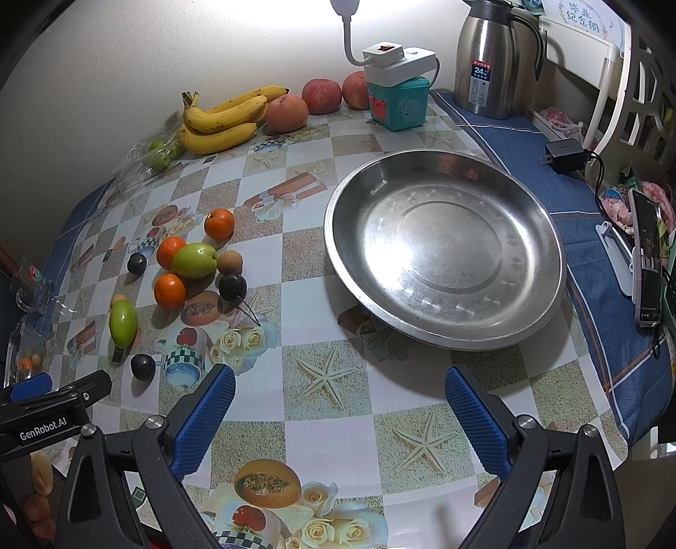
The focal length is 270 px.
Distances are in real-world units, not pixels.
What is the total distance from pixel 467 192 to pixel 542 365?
203mm

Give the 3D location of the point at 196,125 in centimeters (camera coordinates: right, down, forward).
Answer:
(-25.6, -27.7, 37.7)

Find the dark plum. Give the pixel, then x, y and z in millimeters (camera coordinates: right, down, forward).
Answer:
[143,366], at (-188, 85, 193)

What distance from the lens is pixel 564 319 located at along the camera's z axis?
18.2 centimetres

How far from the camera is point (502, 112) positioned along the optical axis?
14.91 inches

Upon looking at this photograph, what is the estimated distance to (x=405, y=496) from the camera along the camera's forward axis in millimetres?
129

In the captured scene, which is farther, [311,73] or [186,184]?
[311,73]

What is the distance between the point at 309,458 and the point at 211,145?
479 millimetres

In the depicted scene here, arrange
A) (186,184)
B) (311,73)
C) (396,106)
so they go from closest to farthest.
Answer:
(396,106) → (186,184) → (311,73)

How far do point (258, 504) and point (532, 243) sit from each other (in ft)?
1.128

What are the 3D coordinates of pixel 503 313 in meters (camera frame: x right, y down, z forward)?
(0.143, 0.031, 0.195)

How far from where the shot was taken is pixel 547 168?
299mm

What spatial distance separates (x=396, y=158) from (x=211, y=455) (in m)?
0.352

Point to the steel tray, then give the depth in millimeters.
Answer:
(351, 251), 238 millimeters

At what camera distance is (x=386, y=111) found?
34.3 cm

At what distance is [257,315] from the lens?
8.98 inches

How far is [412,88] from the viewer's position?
0.989ft

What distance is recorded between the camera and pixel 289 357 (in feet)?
0.667

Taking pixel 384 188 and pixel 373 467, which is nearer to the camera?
pixel 373 467
